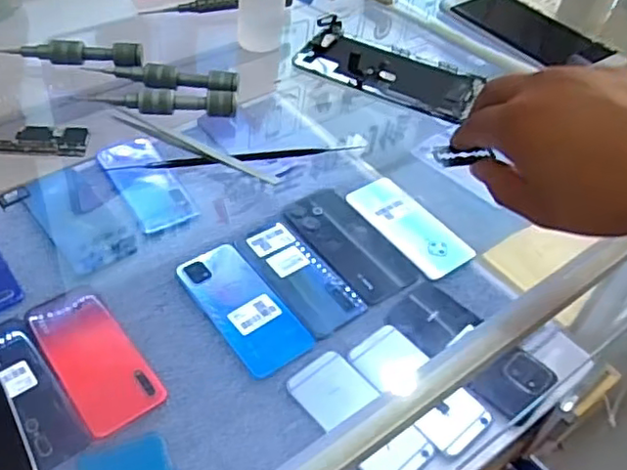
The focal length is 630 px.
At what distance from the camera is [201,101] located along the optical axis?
41.7 centimetres

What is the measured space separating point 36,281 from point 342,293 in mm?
321

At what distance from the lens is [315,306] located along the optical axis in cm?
66.4

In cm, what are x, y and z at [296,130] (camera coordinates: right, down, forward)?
(-2.3, -14.2, 85.6)

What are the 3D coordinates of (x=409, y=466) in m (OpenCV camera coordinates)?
(0.081, 0.199, 0.556)

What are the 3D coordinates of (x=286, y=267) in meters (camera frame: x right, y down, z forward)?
(-0.030, 0.035, 0.690)

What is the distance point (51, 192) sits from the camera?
720 millimetres

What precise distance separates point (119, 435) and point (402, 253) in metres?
0.360

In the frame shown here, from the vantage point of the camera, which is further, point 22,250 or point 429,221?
point 429,221

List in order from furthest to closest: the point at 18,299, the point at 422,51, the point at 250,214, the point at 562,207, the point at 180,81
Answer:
the point at 250,214, the point at 18,299, the point at 422,51, the point at 180,81, the point at 562,207

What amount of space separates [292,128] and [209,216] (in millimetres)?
199

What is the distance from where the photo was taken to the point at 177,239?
70.5 centimetres

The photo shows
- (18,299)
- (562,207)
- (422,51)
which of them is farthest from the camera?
(18,299)

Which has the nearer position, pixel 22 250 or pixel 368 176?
pixel 22 250

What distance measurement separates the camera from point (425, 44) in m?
0.553

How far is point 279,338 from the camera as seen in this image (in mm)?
635

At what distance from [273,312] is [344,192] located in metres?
0.202

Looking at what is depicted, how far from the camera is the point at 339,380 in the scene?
0.604 metres

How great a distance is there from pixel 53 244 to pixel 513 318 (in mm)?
516

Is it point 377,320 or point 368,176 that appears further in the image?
point 368,176

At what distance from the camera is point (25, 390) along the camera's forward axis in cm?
55.4

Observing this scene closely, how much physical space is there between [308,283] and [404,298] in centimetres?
10.4

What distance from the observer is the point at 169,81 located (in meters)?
0.434
